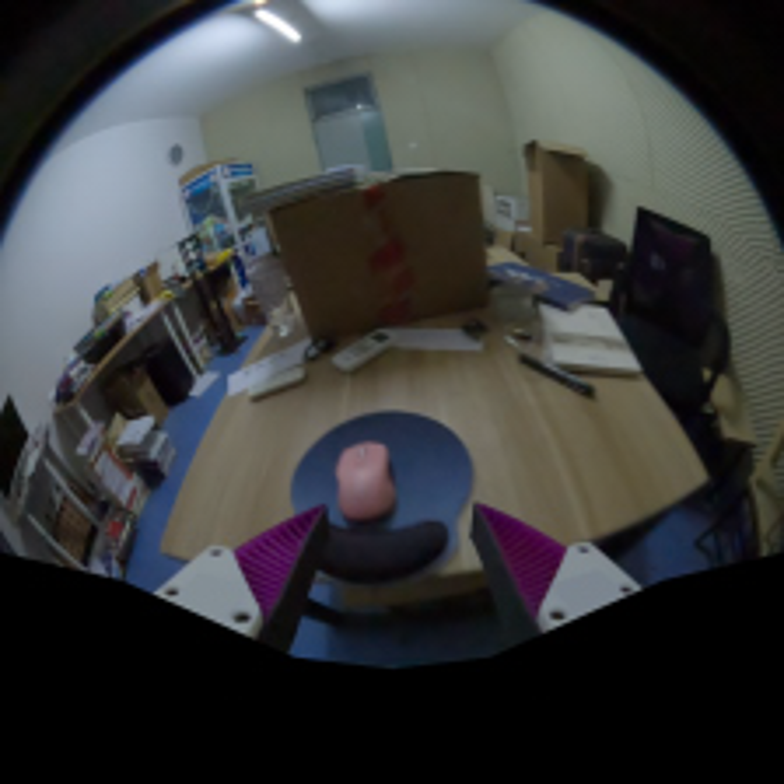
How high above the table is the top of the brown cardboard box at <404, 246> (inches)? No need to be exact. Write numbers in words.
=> Twelve inches
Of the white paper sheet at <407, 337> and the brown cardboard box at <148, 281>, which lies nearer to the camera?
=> The white paper sheet
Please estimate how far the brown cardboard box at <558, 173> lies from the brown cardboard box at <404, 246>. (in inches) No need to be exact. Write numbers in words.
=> Seventy-three inches
